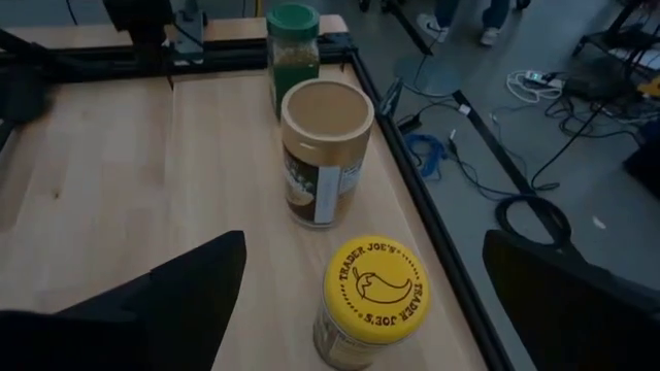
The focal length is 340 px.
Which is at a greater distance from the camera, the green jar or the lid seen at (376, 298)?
the green jar
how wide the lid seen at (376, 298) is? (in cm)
approximately 4.6 centimeters
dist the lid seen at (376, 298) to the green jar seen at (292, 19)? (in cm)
approximately 23.7 centimeters
